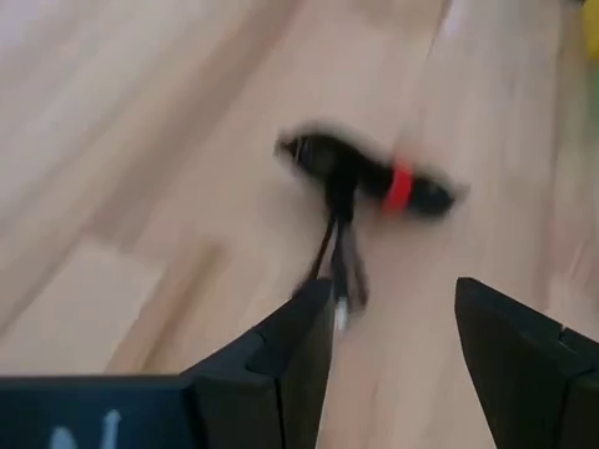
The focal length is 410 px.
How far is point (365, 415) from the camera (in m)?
0.21
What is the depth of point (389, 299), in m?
0.24
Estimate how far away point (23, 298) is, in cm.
17.8
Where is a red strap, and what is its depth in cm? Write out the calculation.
Location: (398, 195)
Endpoints: (393, 211), (406, 168)
Span in the image = √((406 - 393)² + (211 - 168)²) = 45 px
Physical span ≈ 2.7 cm
Distance = focal length × physical span / span in the image = 410 × 2.7 / 45 = 24.6 cm
